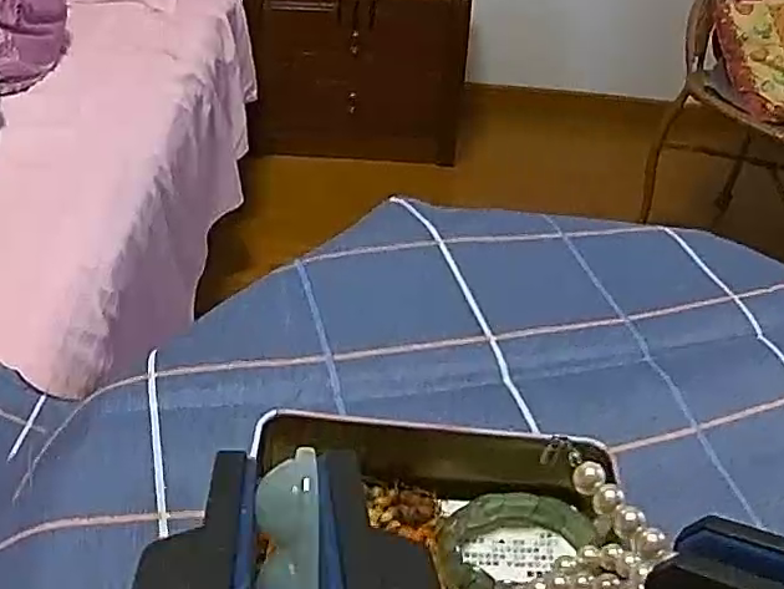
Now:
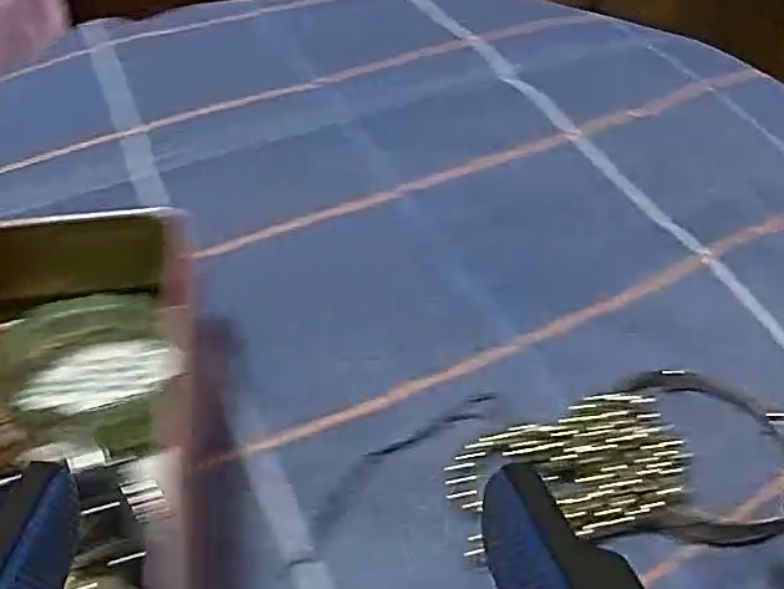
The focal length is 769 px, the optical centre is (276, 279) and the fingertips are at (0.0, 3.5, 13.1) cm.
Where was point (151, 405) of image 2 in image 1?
[564, 585]
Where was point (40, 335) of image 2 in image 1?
[473, 516]
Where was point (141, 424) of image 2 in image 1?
out of view
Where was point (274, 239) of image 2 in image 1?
[614, 456]
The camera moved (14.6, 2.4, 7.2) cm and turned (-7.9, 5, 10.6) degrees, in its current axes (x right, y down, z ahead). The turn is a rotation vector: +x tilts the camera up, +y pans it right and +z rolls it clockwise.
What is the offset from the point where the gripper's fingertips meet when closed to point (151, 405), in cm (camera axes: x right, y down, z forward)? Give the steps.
In image 1: (564, 585)
Lens distortion: too large to triangulate
Estimated depth ~ 21.9 cm
Right of the camera = (x - centre x) * depth / focal length = (151 - 276) * 21.9 / 769 = -3.6 cm
Down from the camera = (y - centre y) * depth / focal length = (405 - 279) * 21.9 / 769 = 3.6 cm
From the fingertips = (right, down, depth) - fingertips = (-3.6, 3.6, 21.9) - (0.0, 3.5, 13.1) = (-3.6, 0.1, 8.8) cm
Would closing now pinch that exact spot? no
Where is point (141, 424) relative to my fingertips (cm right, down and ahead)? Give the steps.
In image 1: out of view, so can't triangulate
Estimated depth ~ 21.6 cm
Right of the camera ~ -3.9 cm
Down from the camera ~ 4.2 cm
From the fingertips = (right, down, depth) - fingertips = (-3.9, 4.2, 21.6) - (0.0, 3.5, 13.1) = (-3.9, 0.7, 8.5) cm
Would closing now pinch that exact spot? no
